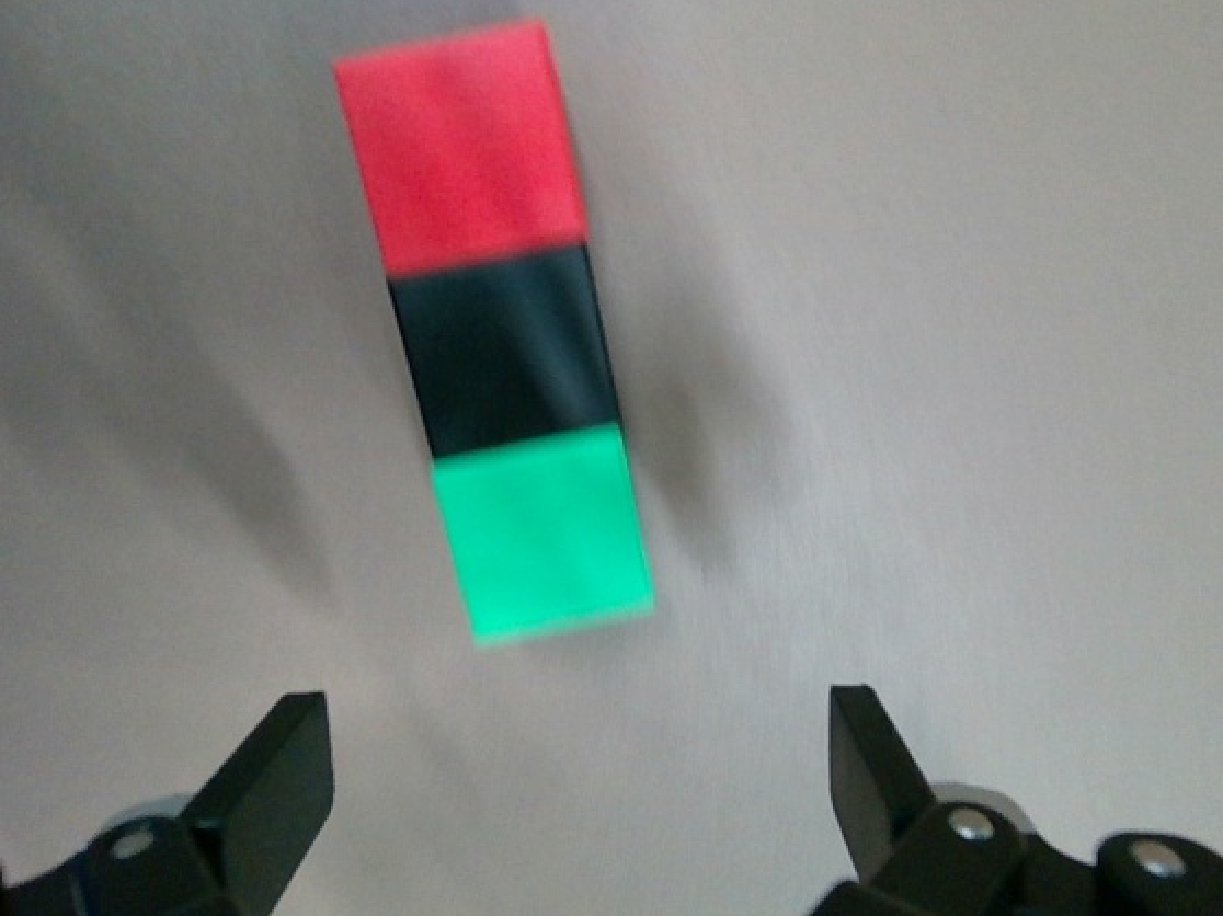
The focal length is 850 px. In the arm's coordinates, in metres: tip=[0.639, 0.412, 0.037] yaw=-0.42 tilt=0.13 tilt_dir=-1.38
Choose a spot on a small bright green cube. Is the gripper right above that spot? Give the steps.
Small bright green cube: pixel (540, 509)
Where the gripper would land: (577, 611)
Offset right in the image ≈ -0.006 m
Offset up in the image ≈ 0.042 m
Image right, in the arm's axes = (cos(yaw), sin(yaw)) = (cos(-0.42), sin(-0.42)) = (0.913, -0.408)
Image up, in the arm's axes = (-sin(yaw), cos(yaw)) = (0.408, 0.913)
Move = offset right × image right + offset up × image up = -0.006 × (0.913, -0.408) + 0.042 × (0.408, 0.913) = (0.012, 0.041) m
Target = tip + move = (0.639, 0.412) + (0.012, 0.041) = (0.651, 0.453) m
Distance to move = √(0.012² + 0.041²) = 0.043 m
Lined up (within 0.02 m)? 0.043 ≥ 0.02, so no
